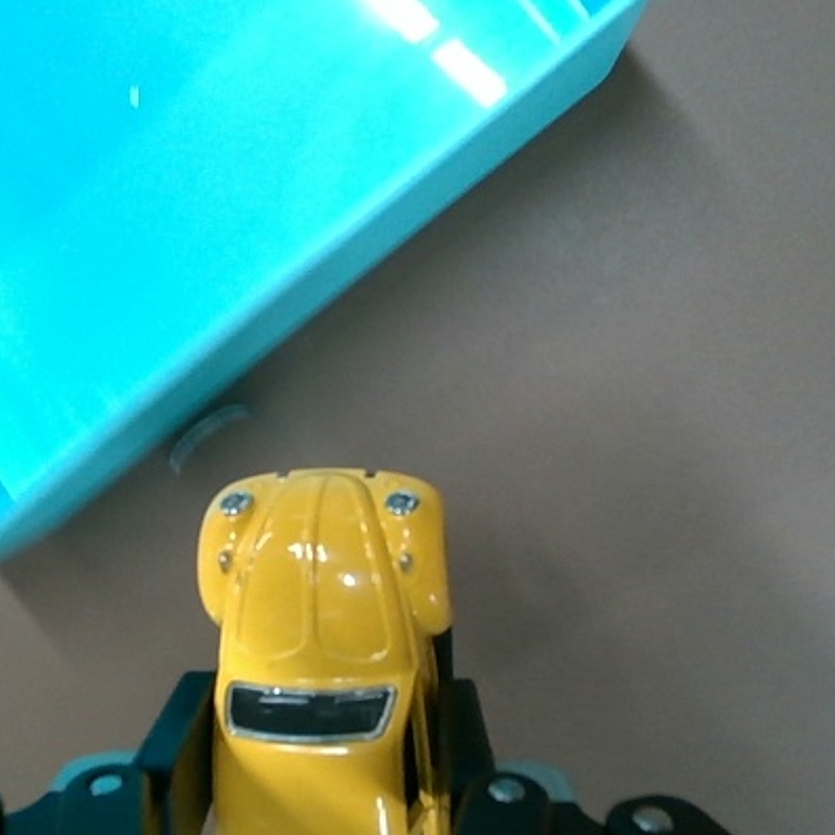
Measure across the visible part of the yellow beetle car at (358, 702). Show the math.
True size ≈ 4.0 cm
Edges: (216, 706), (436, 700)
Apparent size = √((436 - 216)² + (706 - 700)²) = 220 px
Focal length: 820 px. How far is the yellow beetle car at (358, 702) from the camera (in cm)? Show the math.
Depth = focal length · true size / apparent size = 820 · 4.0 / 220 = 14.9 cm
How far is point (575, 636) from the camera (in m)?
0.32
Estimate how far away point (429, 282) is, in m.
0.31
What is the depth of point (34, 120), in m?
0.34
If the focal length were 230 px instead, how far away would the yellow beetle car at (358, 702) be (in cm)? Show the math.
Depth = focal length · true size / apparent size = 230 · 4.0 / 220 = 4.2 cm
